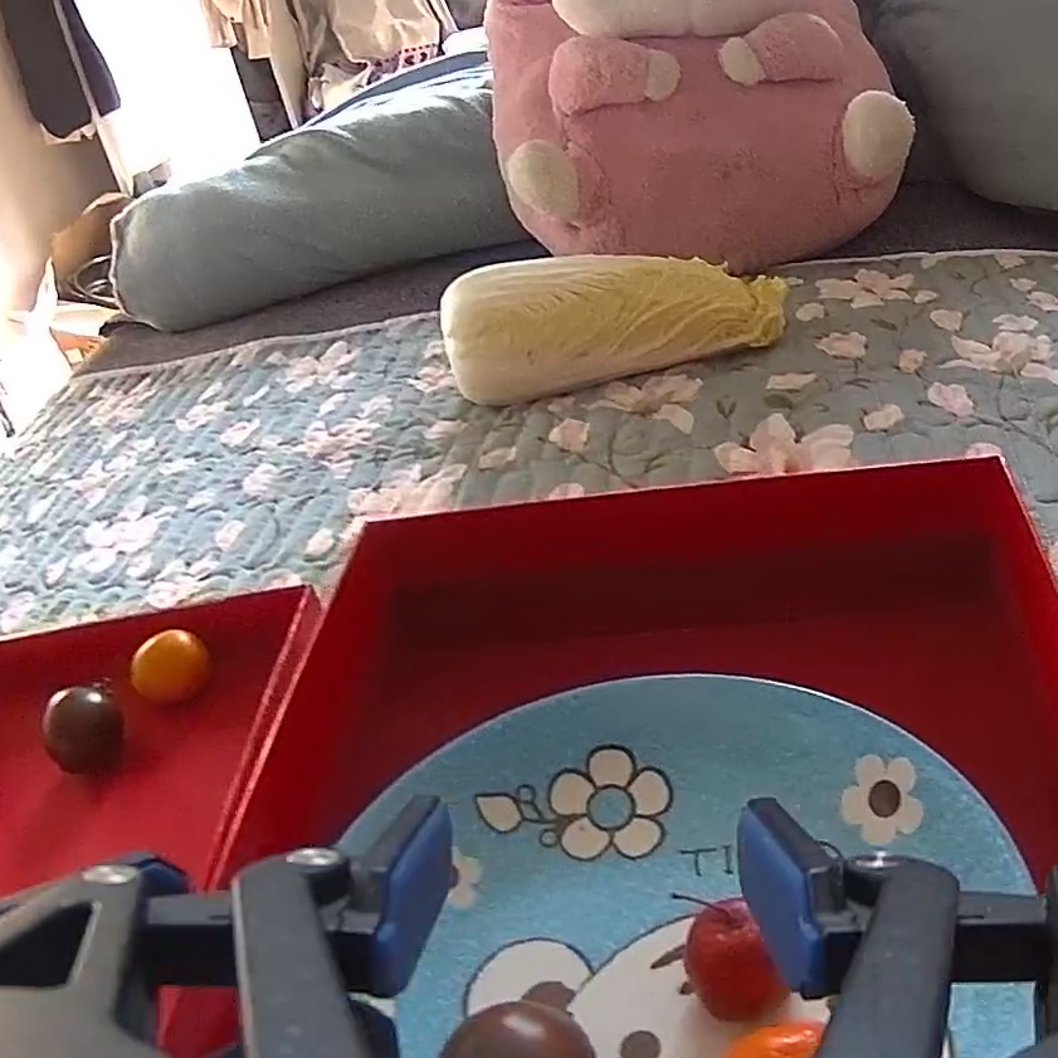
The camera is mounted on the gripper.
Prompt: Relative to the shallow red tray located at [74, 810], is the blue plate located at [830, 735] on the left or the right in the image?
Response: right

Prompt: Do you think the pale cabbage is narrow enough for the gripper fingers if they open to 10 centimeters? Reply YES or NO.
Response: YES

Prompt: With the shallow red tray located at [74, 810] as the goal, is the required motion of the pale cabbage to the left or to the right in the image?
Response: left

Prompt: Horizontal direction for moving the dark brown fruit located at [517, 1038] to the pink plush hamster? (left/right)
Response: right

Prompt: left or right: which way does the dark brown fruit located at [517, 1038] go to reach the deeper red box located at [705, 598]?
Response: right

